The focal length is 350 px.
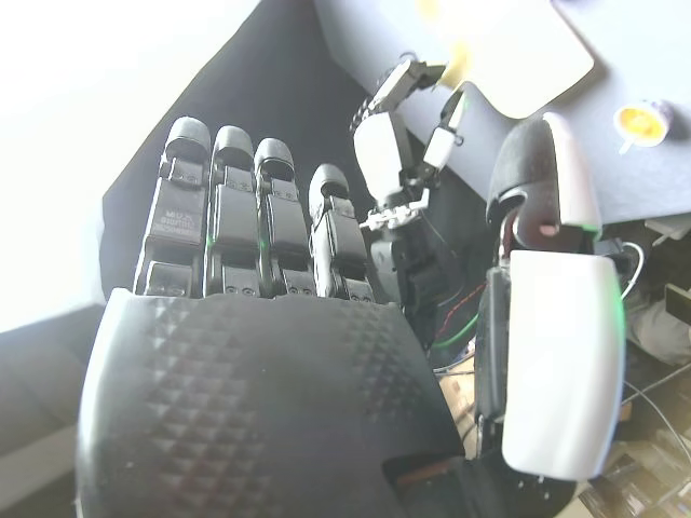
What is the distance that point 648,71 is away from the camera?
0.246 m

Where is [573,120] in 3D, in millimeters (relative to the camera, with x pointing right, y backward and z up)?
(247, -361, 172)

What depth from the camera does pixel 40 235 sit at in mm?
419

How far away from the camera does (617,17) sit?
0.230 metres

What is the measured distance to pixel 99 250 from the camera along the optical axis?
0.515 meters

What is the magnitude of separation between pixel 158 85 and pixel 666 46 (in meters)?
0.512

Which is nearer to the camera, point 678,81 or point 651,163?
point 678,81

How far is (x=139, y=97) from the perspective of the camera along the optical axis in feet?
1.361

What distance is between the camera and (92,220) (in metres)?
0.475

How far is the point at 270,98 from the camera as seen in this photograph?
1.914 feet

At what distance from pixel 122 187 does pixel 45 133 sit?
0.440ft

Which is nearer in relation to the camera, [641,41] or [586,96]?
[641,41]

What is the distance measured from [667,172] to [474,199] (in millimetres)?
445

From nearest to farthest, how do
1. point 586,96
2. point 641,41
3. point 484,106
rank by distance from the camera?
point 641,41 → point 586,96 → point 484,106

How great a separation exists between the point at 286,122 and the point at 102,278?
1.328 ft

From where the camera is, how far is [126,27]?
35.6 centimetres

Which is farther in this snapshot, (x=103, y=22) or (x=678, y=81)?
(x=103, y=22)

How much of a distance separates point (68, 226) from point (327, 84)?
493 millimetres

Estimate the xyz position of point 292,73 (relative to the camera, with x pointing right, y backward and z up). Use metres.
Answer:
(-0.097, -0.595, 0.359)

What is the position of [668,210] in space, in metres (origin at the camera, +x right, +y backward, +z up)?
(0.353, -0.357, 0.074)

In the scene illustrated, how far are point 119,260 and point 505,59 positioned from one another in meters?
0.598

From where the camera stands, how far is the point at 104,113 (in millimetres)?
395

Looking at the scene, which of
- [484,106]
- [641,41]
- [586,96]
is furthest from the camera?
[484,106]
